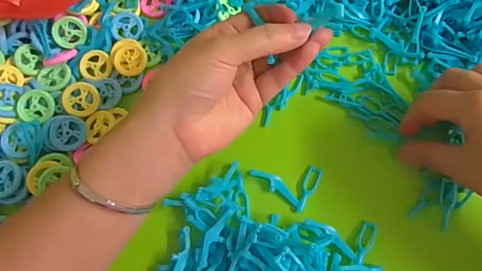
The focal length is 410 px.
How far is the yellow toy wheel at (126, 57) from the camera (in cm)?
37.2
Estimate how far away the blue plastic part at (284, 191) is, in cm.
32.9
